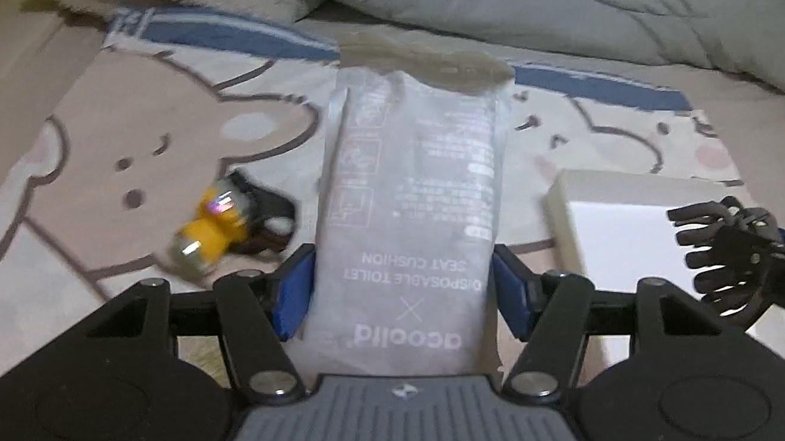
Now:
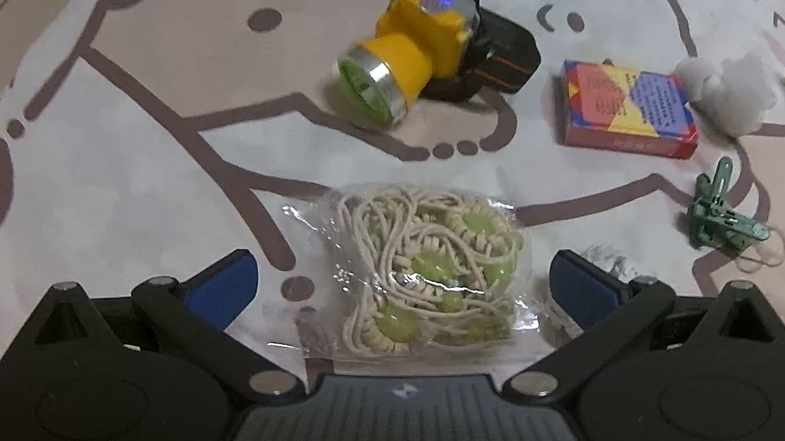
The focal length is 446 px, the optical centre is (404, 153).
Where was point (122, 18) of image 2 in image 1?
[45, 192]
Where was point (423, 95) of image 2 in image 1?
[228, 252]
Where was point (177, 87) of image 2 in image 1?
[83, 248]
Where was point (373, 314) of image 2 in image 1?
hidden
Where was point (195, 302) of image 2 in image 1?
on the gripper
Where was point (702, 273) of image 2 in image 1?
hidden
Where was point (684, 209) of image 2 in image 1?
hidden
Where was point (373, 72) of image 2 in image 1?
[186, 250]
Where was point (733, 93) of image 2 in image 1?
hidden
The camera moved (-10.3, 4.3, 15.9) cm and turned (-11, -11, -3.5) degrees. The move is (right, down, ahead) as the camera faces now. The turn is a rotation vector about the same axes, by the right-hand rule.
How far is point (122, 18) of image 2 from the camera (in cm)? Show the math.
Match in image 1: (45, 192)
Lens distortion: too large to triangulate
Depth ≈ 26.5 cm
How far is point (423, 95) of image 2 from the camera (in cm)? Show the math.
Match in image 1: (228, 252)
Lens distortion: too large to triangulate
Depth ≈ 27.8 cm
